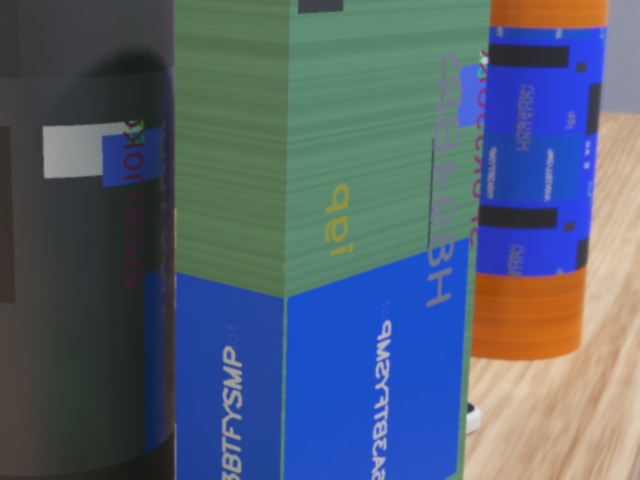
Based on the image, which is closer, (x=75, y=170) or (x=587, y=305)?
(x=75, y=170)

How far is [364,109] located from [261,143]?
3.3 centimetres

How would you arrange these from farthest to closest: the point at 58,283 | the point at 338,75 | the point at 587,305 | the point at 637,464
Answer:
the point at 587,305, the point at 637,464, the point at 58,283, the point at 338,75

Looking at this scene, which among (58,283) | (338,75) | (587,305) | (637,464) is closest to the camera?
(338,75)

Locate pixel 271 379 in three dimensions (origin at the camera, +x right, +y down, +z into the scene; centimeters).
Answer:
(-1.2, 3.6, 32.4)

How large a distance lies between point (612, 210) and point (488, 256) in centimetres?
35.8

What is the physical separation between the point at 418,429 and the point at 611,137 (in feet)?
2.94

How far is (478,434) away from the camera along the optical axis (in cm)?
49.4

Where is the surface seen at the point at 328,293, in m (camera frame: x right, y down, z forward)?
(0.002, 0.014, 0.332)

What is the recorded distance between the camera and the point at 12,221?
33.5cm

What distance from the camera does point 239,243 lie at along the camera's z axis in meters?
0.32

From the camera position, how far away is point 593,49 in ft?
1.83

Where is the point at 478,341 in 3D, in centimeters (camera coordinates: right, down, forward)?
(7.2, 4.6, 58.1)

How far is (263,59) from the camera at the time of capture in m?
0.31

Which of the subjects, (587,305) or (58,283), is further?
(587,305)

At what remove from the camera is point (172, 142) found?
0.36 metres

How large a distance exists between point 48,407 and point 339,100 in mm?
116

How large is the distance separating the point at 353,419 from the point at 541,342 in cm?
24.6

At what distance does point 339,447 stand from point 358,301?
0.134ft

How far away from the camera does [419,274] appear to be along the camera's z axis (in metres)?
0.37

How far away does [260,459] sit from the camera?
332 mm

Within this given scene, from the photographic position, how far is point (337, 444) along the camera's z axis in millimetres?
347

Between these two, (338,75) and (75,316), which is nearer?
(338,75)
